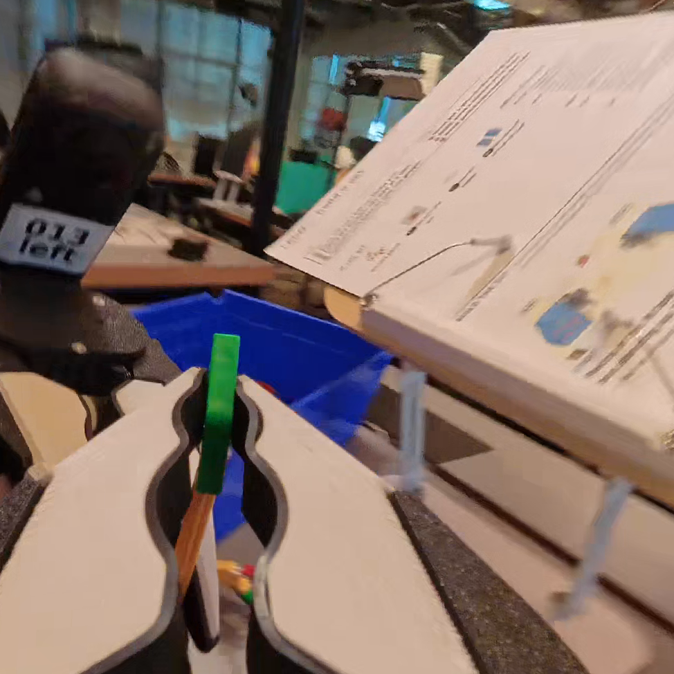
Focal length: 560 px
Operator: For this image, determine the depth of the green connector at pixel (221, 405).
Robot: 12 centimetres
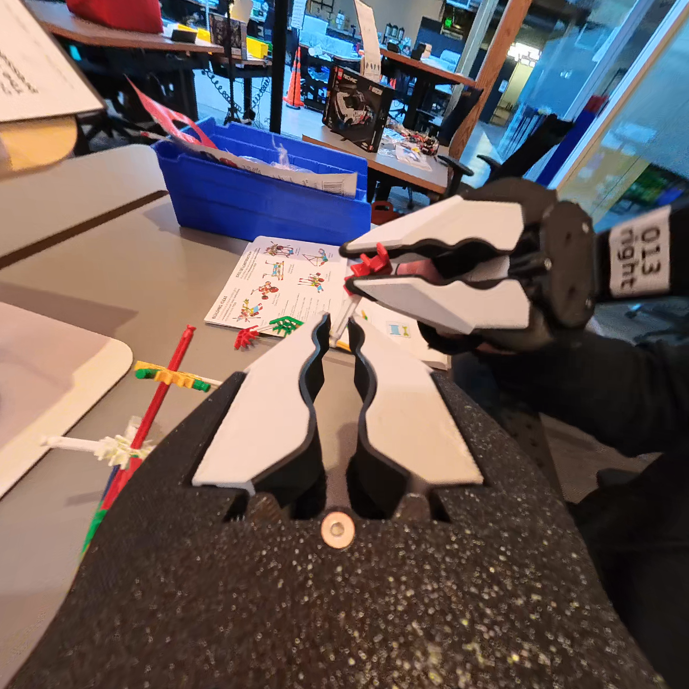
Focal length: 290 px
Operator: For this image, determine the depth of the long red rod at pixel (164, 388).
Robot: 18 centimetres
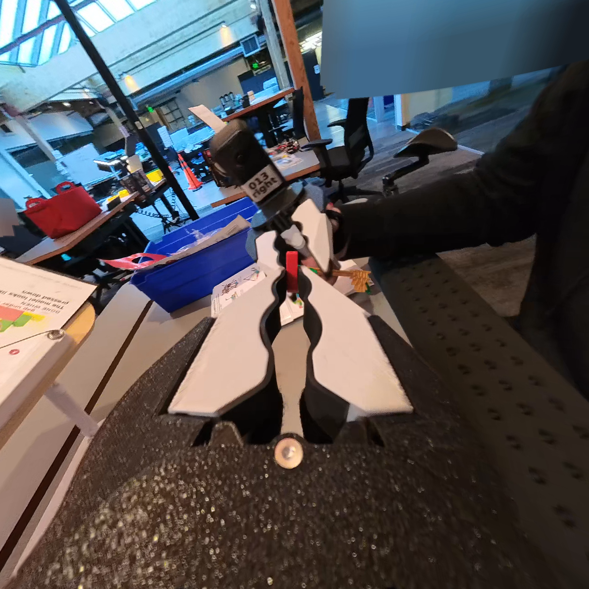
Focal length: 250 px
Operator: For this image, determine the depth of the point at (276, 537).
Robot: 4 centimetres
